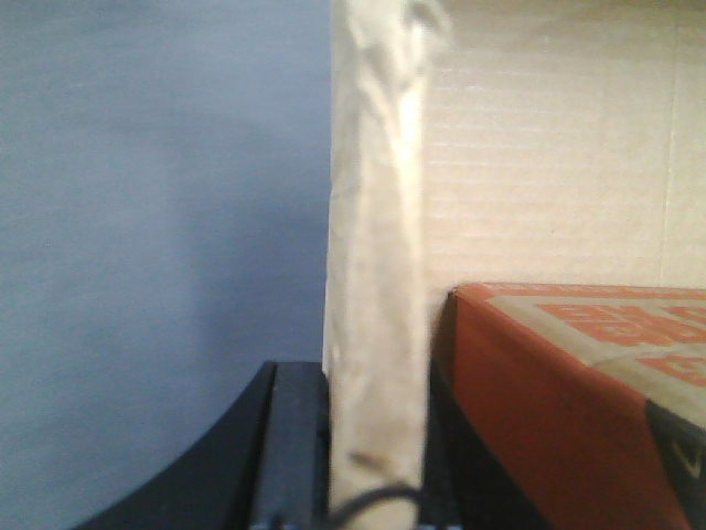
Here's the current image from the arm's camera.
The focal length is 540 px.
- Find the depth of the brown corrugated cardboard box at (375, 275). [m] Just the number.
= 0.077
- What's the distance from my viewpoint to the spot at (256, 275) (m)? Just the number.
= 0.503
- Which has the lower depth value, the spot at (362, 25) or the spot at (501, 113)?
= spot at (362, 25)
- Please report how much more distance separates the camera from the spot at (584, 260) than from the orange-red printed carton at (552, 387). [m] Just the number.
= 0.125
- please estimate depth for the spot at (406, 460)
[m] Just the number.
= 0.074
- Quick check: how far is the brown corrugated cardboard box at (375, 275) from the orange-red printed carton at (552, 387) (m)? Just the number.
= 0.079
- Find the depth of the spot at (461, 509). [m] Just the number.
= 0.072
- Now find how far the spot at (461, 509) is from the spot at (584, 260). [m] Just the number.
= 0.213
